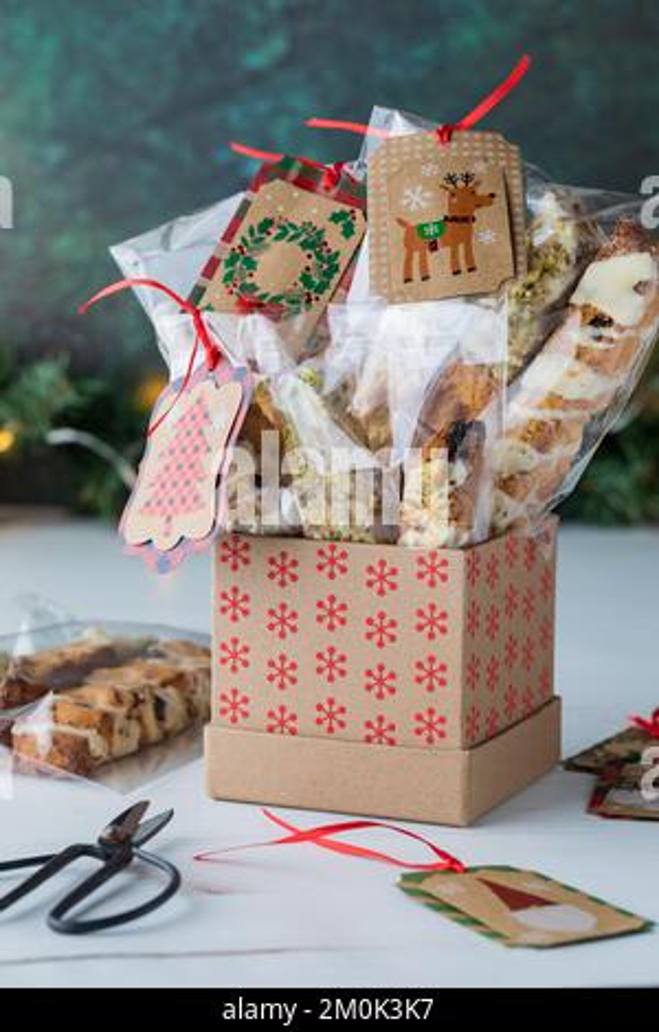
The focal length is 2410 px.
(1) What's the spatial distance between the kraft paper box lid at (x=383, y=774) and the clear plastic bag of biscotti at (x=422, y=407) in centimetres? Roughly is fine.
Solution: 13cm.
(2) What's the actual width across the gift box at (x=383, y=675) in centimetres? Roughly is fine.
Solution: 10cm.
(3) The red ribbon tied bow on bag at (x=440, y=128) is how far from the red ribbon at (x=345, y=848) in centimetres? Roughly is fine.
Solution: 27cm.
